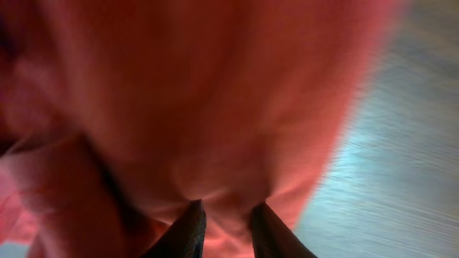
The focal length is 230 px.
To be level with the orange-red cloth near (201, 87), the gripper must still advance 1.0 centimetres.
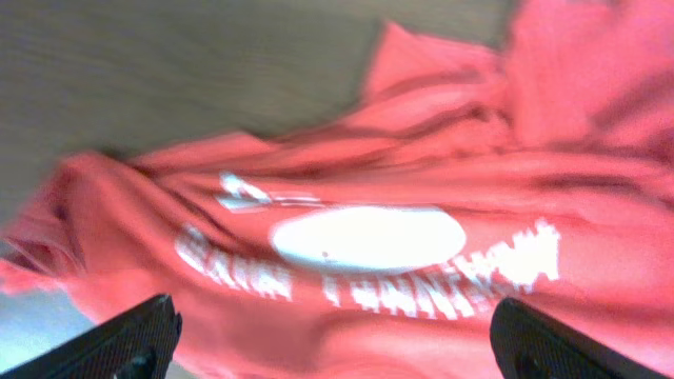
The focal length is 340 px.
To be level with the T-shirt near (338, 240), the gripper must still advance 16.2 centimetres.
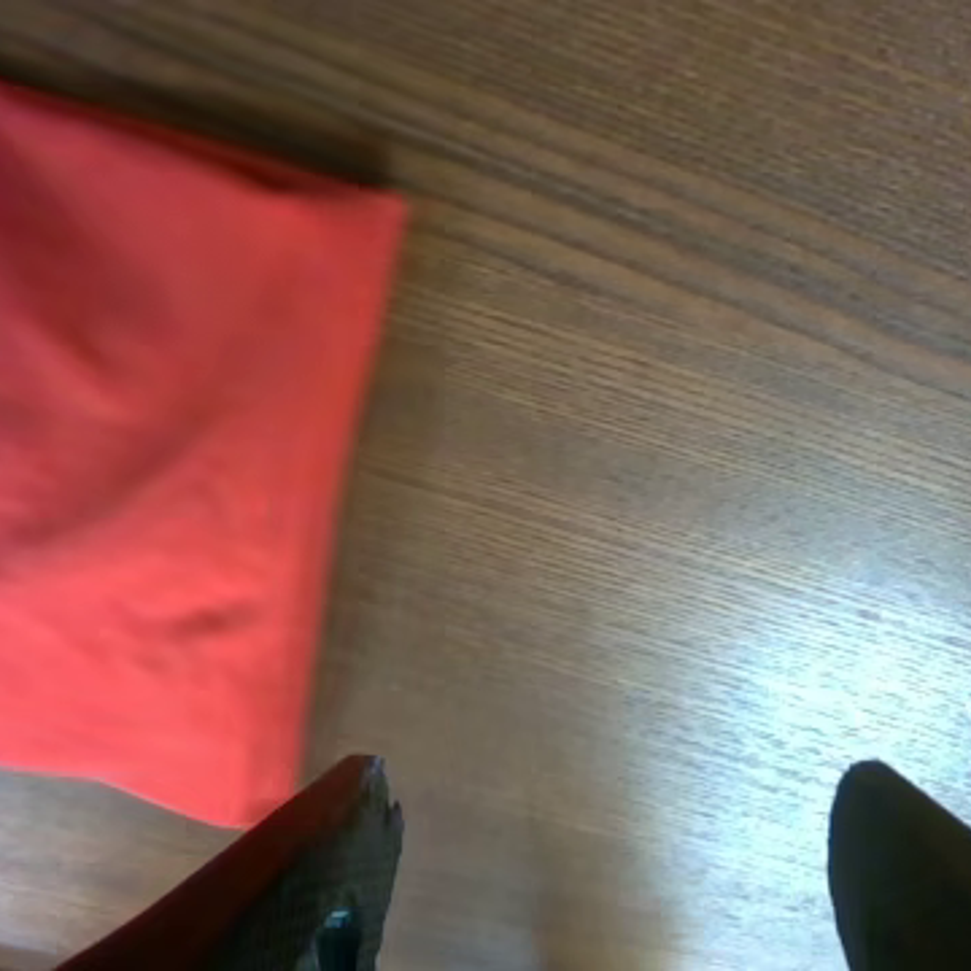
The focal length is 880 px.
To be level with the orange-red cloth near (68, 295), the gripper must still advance 15.0 centimetres.
